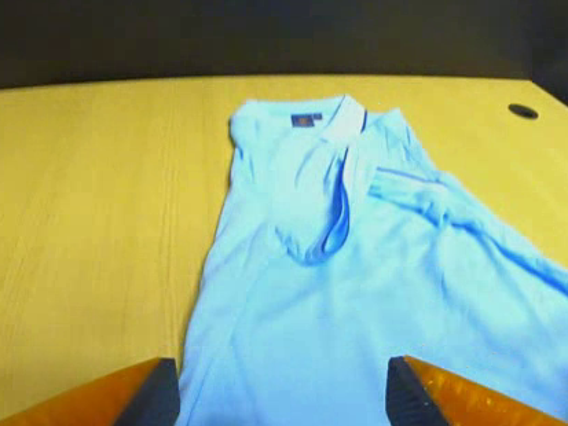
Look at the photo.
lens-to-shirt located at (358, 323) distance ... 30 cm
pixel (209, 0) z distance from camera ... 50 cm
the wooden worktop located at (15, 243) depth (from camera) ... 33 cm
